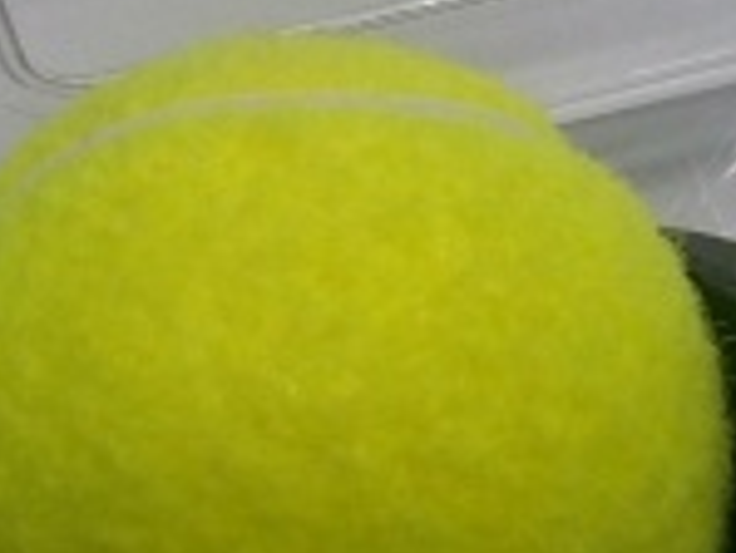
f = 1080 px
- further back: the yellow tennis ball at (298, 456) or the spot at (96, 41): The spot at (96, 41).
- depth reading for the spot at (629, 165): 6.6 inches.
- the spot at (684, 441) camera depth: 3.3 inches.
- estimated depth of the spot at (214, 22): 6.8 inches.
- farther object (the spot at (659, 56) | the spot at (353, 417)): The spot at (659, 56).
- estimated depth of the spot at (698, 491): 3.4 inches.
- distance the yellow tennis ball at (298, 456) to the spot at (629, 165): 4.3 inches.
